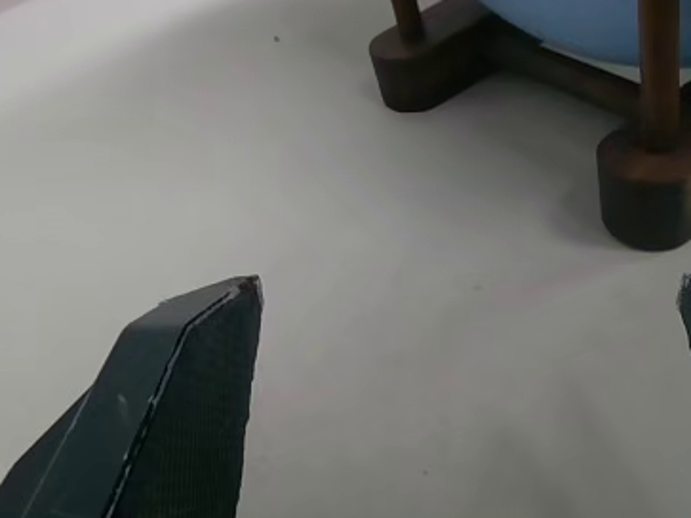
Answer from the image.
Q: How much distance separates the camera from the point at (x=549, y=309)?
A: The distance from the camera to the point at (x=549, y=309) is 15.8 cm.
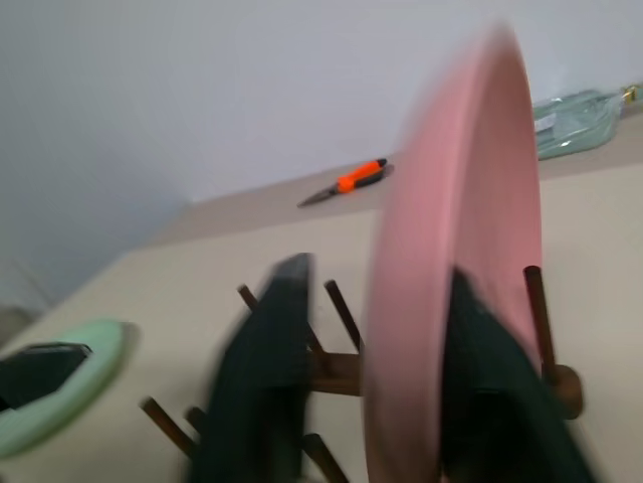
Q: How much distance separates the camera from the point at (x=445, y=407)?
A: The distance from the camera to the point at (x=445, y=407) is 6.3 cm.
